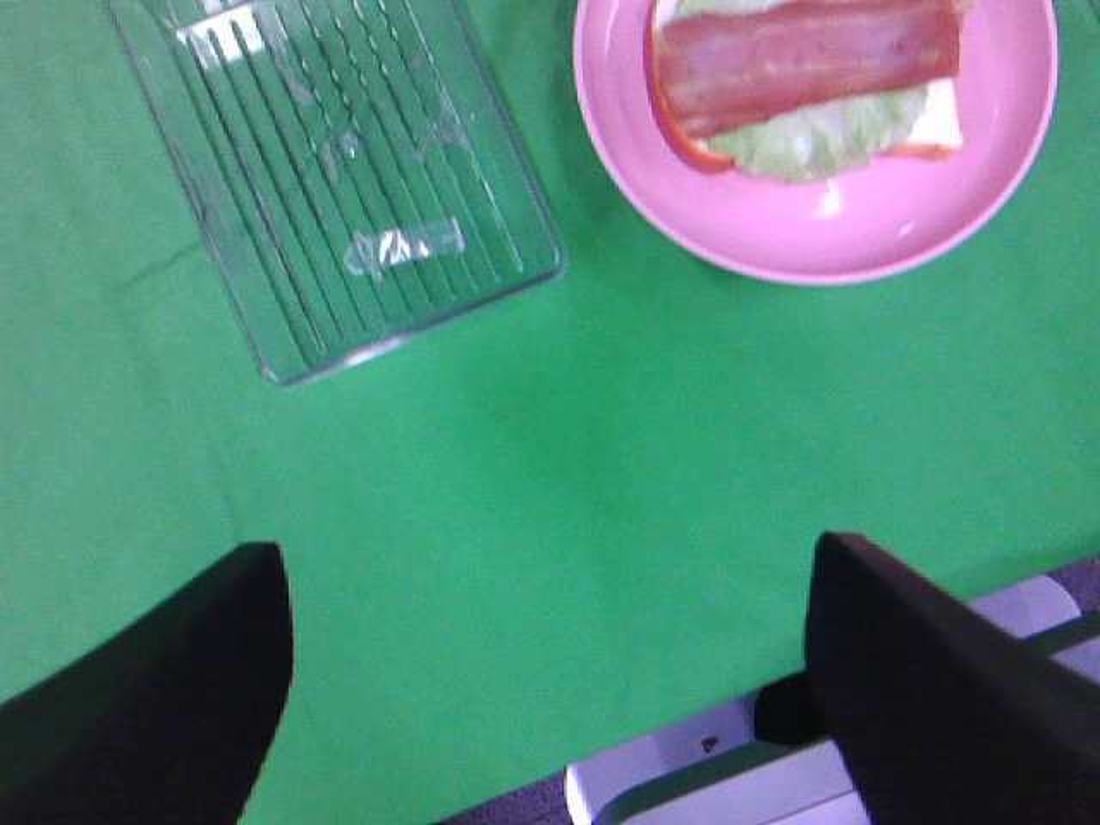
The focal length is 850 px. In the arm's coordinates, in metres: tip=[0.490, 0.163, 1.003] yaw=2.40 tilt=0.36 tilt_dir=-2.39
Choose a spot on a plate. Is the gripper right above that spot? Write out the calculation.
Plate: at (865, 224)
Where the gripper would land: (517, 439)
Offset right in the picture: about 0.159 m
Offset up in the picture: about 0.102 m
Picture right, in the arm's axes = (cos(yaw), sin(yaw)) = (cos(2.40), sin(2.40)) = (-0.737, 0.675)
Picture up, in the arm's axes = (-sin(yaw), cos(yaw)) = (-0.675, -0.737)
Move = offset right * picture right + offset up * picture up = 0.159 * (-0.737, 0.675) + 0.102 * (-0.675, -0.737) = (-0.186, 0.032) m
Target = tip + move = (0.490, 0.163) + (-0.186, 0.032) = (0.304, 0.195) m
Distance to move = sqrt((-0.186)^2 + 0.032^2) = 0.189 m
Lined up (within 0.02 m)? 0.189 >= 0.02, so no
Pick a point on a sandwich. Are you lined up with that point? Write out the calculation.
Sandwich: at (784, 90)
Where the gripper would land: (517, 439)
Offset right in the picture: about 0.113 m
Offset up in the picture: about 0.155 m
Picture right, in the arm's axes = (cos(yaw), sin(yaw)) = (cos(2.40), sin(2.40)) = (-0.737, 0.675)
Picture up, in the arm's axes = (-sin(yaw), cos(yaw)) = (-0.675, -0.737)
Move = offset right * picture right + offset up * picture up = 0.113 * (-0.737, 0.675) + 0.155 * (-0.675, -0.737) = (-0.188, -0.038) m
Target = tip + move = (0.490, 0.163) + (-0.188, -0.038) = (0.302, 0.125) m
Distance to move = sqrt((-0.188)^2 + (-0.038)^2) = 0.192 m
Lined up (within 0.02 m)? 0.192 >= 0.02, so no
